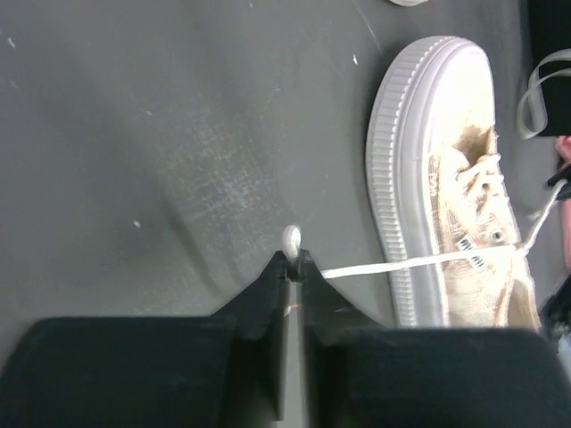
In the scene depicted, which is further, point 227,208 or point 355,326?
point 227,208

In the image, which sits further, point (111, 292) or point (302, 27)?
point (302, 27)

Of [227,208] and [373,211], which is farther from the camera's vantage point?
[373,211]

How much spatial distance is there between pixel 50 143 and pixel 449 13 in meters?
0.295

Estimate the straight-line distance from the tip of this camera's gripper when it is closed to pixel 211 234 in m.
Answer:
0.058

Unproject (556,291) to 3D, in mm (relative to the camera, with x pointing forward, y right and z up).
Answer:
(501, 387, -111)

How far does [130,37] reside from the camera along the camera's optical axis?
0.153 m

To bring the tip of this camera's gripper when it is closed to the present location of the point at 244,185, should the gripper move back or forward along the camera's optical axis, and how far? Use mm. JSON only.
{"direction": "forward", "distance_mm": 45}

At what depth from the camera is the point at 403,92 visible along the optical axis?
0.215 meters

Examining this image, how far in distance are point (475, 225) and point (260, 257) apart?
0.141m

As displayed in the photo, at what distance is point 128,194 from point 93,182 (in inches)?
0.60

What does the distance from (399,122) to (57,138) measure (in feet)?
0.598

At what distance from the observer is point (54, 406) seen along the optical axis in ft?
0.097

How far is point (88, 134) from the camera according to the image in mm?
149

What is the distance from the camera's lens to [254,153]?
7.69 inches

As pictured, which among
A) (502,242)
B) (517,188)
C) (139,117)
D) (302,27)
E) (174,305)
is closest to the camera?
(139,117)

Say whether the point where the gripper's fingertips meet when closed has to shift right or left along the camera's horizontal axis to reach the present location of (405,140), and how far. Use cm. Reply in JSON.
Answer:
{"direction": "right", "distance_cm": 7.1}

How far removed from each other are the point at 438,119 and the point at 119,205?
18.3 cm

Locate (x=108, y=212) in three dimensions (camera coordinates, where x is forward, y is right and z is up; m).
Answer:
(0.157, -0.082, 0.001)

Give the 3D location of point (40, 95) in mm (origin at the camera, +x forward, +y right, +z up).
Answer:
(138, -100, 47)

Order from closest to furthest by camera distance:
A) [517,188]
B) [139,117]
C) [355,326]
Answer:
[355,326] → [139,117] → [517,188]

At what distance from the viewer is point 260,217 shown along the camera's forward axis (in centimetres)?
20.3

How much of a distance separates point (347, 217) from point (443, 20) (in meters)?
0.180

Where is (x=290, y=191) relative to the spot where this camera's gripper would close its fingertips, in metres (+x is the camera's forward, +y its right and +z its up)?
(0.063, -0.001, 0.033)

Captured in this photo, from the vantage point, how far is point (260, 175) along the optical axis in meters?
0.199

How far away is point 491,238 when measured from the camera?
22.6 cm

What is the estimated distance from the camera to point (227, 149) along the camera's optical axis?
0.186 m
